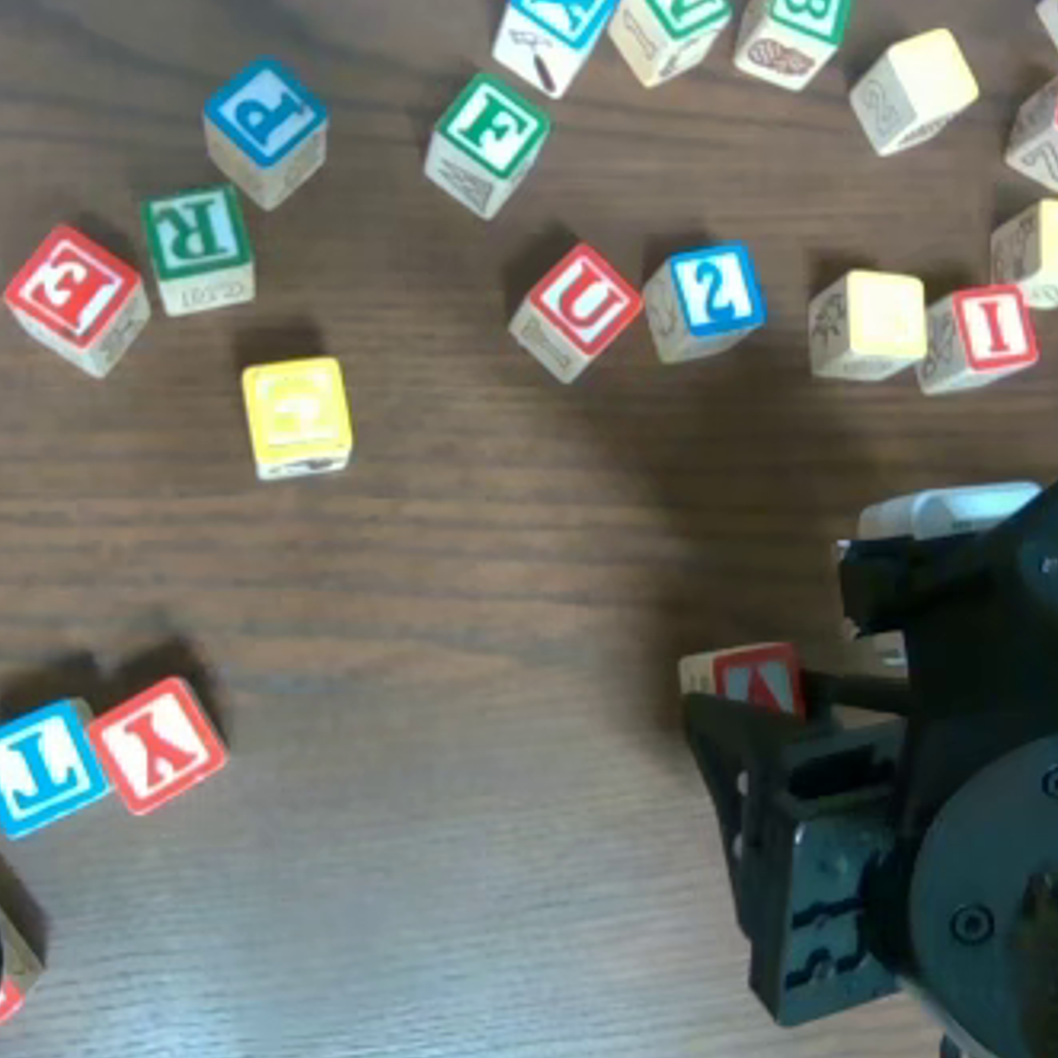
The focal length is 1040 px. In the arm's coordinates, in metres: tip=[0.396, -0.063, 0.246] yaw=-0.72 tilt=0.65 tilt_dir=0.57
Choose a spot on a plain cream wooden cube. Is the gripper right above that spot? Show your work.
Plain cream wooden cube: at (915, 87)
Going straight down, the gripper lands at: (323, 781)
Error right in the image ≈ 0.206 m
Error up in the image ≈ 0.255 m
Image right, in the arm's axes = (cos(yaw), sin(yaw)) = (cos(-0.72), sin(-0.72)) = (0.752, -0.659)
Image up, in the arm's axes = (-sin(yaw), cos(yaw)) = (0.659, 0.752)
Move = error right × image right + error up × image up = 0.206 × (0.752, -0.659) + 0.255 × (0.659, 0.752) = (0.323, 0.056) m
Target = tip + move = (0.396, -0.063) + (0.323, 0.056) = (0.719, -0.007) m
Distance to move = √(0.323² + 0.056²) = 0.328 m
Lined up (within 0.02 m)? 0.328 ≥ 0.02, so no
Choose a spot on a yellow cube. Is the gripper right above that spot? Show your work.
Yellow cube: at (298, 407)
Going straight down, the gripper lands at: (323, 781)
Error right in the image ≈ -0.014 m
Error up in the image ≈ 0.114 m
Image right, in the arm's axes = (cos(yaw), sin(yaw)) = (cos(-0.72), sin(-0.72)) = (0.752, -0.659)
Image up, in the arm's axes = (-sin(yaw), cos(yaw)) = (0.659, 0.752)
Move = error right × image right + error up × image up = -0.014 × (0.752, -0.659) + 0.114 × (0.659, 0.752) = (0.065, 0.095) m
Target = tip + move = (0.396, -0.063) + (0.065, 0.095) = (0.461, 0.032) m
Distance to move = √(0.065² + 0.095²) = 0.115 m
Lined up (within 0.02 m)? 0.115 ≥ 0.02, so no
